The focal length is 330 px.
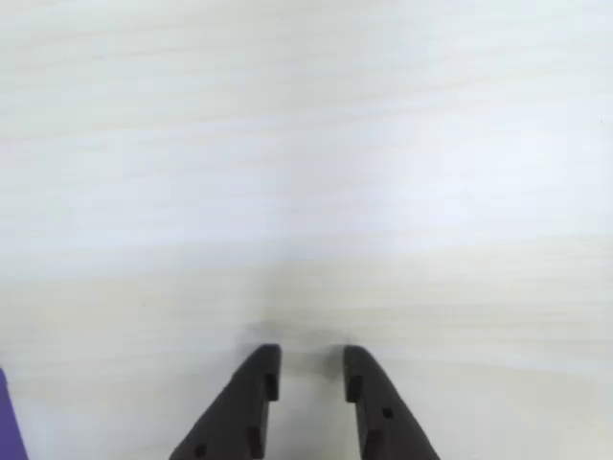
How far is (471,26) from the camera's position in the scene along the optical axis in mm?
124

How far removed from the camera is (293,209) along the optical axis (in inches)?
5.19

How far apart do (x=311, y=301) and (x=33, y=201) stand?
0.412 feet

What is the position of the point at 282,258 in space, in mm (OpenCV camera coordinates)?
(1, 3, 133)

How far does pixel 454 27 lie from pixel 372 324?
11.6cm

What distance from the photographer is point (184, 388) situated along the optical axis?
13.9cm

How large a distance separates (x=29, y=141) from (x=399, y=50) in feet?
0.512

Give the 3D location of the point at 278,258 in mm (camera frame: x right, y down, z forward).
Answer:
(-1, 3, 133)

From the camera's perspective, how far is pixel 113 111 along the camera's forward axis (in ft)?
0.453

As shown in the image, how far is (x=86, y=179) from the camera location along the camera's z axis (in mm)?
140

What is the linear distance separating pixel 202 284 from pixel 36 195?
8.1cm

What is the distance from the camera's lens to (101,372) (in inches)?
5.63

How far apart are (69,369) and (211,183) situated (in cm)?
10.2

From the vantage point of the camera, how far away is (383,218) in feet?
0.422

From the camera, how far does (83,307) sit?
14.2 cm

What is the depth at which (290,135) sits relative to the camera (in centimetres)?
13.1

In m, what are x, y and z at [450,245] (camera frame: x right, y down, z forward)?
(0.065, -0.002, 0.126)

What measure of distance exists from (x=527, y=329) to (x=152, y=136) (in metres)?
0.163
